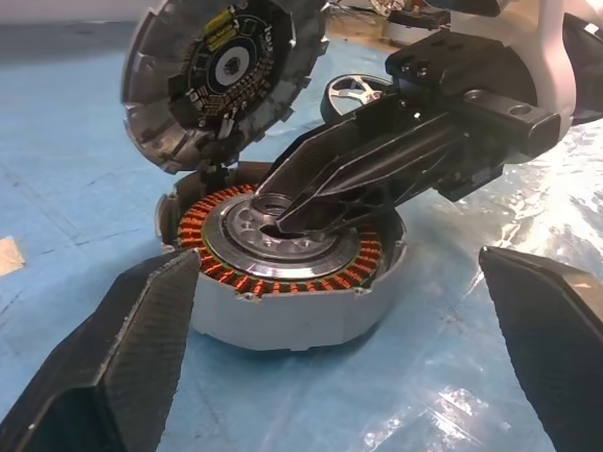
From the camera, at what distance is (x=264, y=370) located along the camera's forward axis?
5.35 inches

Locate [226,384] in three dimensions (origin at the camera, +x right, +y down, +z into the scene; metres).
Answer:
(-0.024, 0.050, 0.129)

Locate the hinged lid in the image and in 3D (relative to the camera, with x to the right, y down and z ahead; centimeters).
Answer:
(227, 66), at (-2.7, -5.8, 14.8)

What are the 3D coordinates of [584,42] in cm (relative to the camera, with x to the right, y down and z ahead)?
(11.4, -7.4, 16.5)

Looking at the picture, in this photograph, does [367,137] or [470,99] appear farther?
[367,137]

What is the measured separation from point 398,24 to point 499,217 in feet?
1.72

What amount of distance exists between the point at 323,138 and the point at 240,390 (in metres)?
0.10

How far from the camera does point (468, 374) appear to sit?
14.7 cm

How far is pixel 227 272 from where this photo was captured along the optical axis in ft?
0.43

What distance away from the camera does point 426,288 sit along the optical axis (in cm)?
18.1

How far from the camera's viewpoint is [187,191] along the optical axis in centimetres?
16.6

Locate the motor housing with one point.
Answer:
(283,284)

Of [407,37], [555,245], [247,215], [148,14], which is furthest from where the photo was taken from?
[407,37]

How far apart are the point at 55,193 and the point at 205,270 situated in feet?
0.40

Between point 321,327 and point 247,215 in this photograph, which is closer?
point 321,327

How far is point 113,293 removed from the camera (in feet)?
0.24

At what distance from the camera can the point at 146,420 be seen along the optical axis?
7.0cm

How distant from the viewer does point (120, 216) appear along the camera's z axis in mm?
196

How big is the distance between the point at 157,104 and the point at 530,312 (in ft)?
0.39
